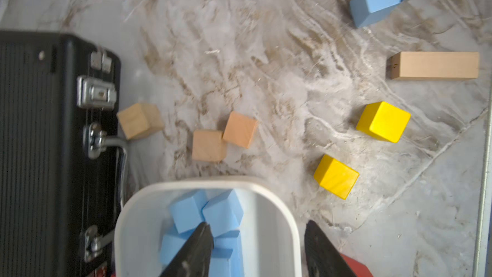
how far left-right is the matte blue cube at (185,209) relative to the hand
Estimate: 7.6 centimetres left.
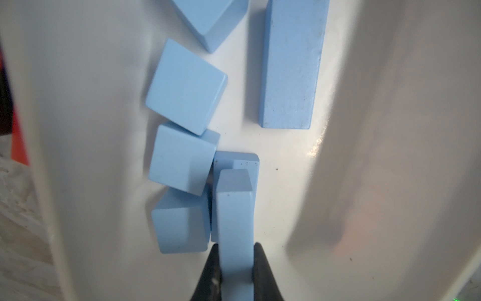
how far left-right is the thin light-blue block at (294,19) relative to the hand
Estimate: 2.8 centimetres right.
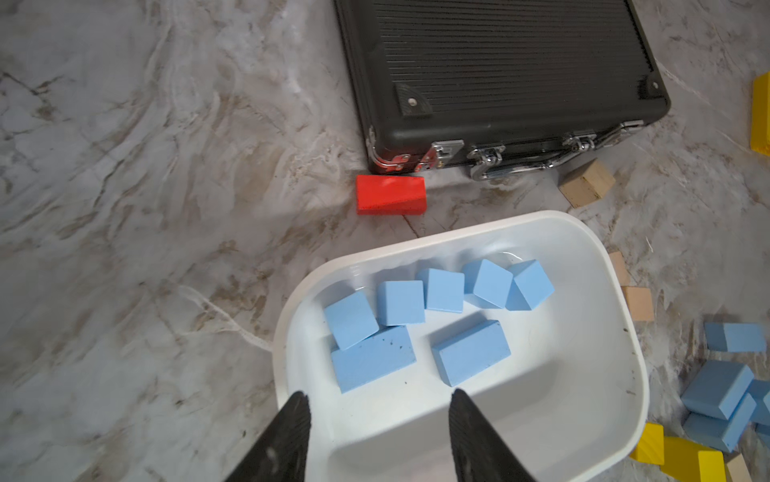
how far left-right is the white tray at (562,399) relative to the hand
Estimate: 15.7 centimetres right.
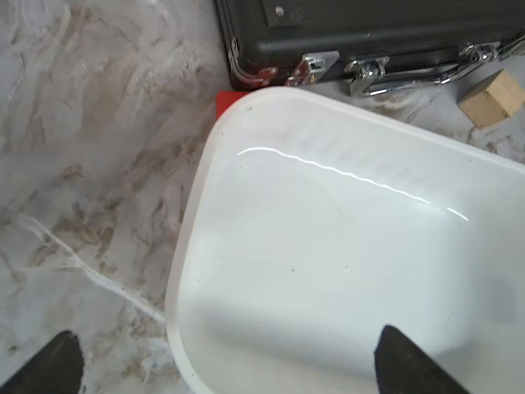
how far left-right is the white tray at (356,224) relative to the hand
Estimate: 9.6 centimetres right.
